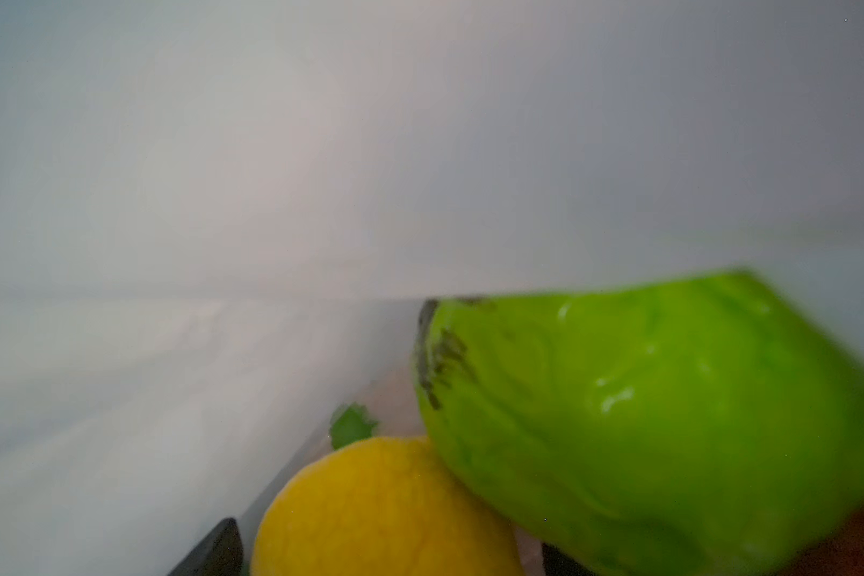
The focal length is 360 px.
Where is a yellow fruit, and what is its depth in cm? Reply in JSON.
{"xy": [387, 541], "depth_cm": 6.8}
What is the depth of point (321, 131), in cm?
16.7
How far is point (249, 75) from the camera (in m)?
0.196
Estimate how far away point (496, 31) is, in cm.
13.8
